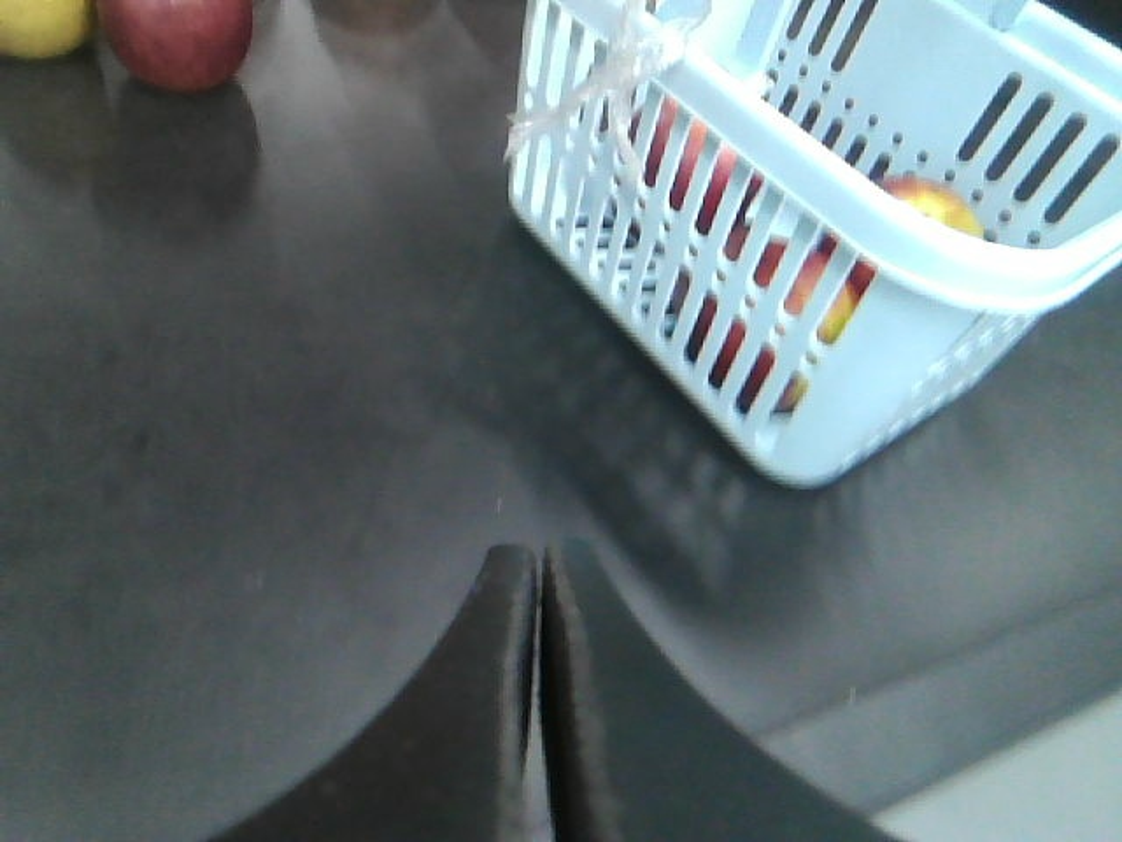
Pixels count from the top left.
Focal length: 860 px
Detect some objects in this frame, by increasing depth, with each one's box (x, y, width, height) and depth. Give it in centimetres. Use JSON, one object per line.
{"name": "light blue plastic basket", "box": [510, 0, 612, 486], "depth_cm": 26.5}
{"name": "red apple", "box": [631, 98, 132, 135], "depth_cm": 32.7}
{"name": "red apple", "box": [685, 295, 62, 93], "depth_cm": 35.6}
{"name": "yellow fruit", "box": [882, 175, 102, 62], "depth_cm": 39.2}

